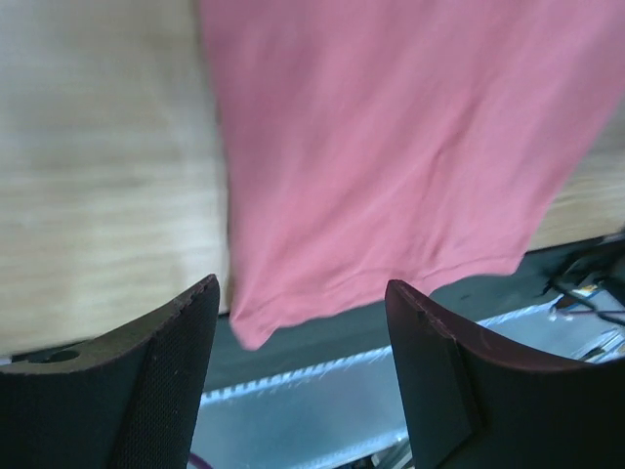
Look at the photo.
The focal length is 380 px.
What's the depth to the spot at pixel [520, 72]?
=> 201 millimeters
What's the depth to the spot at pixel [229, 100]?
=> 157 millimeters
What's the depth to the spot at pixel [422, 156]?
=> 221 millimeters
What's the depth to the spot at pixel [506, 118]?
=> 222 millimeters
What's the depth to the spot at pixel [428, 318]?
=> 99 millimeters
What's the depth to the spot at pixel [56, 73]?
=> 130 millimeters
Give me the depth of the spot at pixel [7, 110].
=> 133 millimeters
